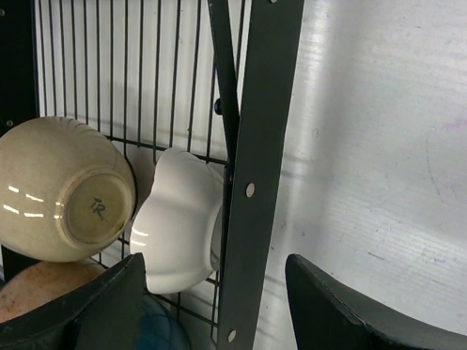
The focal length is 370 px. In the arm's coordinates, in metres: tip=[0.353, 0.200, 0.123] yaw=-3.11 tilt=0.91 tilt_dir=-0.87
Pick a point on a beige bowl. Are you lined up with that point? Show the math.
Beige bowl: pixel (55, 189)
Where the gripper would land if lowered straight down: (326, 216)
Gap right in the picture: about -0.146 m
Gap up in the picture: about 0.017 m
Picture right, in the arm's axes = (cos(yaw), sin(yaw)) = (cos(-3.11), sin(-3.11)) = (-1.000, -0.032)
Picture up, in the arm's axes = (-sin(yaw), cos(yaw)) = (0.032, -1.000)
Move = gap right * picture right + gap up * picture up = -0.146 * (-1.000, -0.032) + 0.017 * (0.032, -1.000) = (0.147, -0.012) m
Goal = tip + move = (0.353, 0.200) + (0.147, -0.012) = (0.500, 0.188) m
Distance to move = sqrt(0.147^2 + (-0.012)^2) = 0.147 m
Lined up (within 0.02 m)? 0.147 >= 0.02, so no
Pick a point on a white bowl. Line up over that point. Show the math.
White bowl: pixel (178, 221)
Where the gripper would land if lowered straight down: (326, 216)
Gap right in the picture: about -0.060 m
Gap up in the picture: about 0.002 m
Picture right, in the arm's axes = (cos(yaw), sin(yaw)) = (cos(-3.11), sin(-3.11)) = (-1.000, -0.032)
Picture up, in the arm's axes = (-sin(yaw), cos(yaw)) = (0.032, -1.000)
Move = gap right * picture right + gap up * picture up = -0.060 * (-1.000, -0.032) + 0.002 * (0.032, -1.000) = (0.060, 0.000) m
Goal = tip + move = (0.353, 0.200) + (0.060, 0.000) = (0.413, 0.200) m
Distance to move = sqrt(0.060^2 + 0.000^2) = 0.060 m
Already lined up (within 0.02 m)? 0.060 >= 0.02, so no
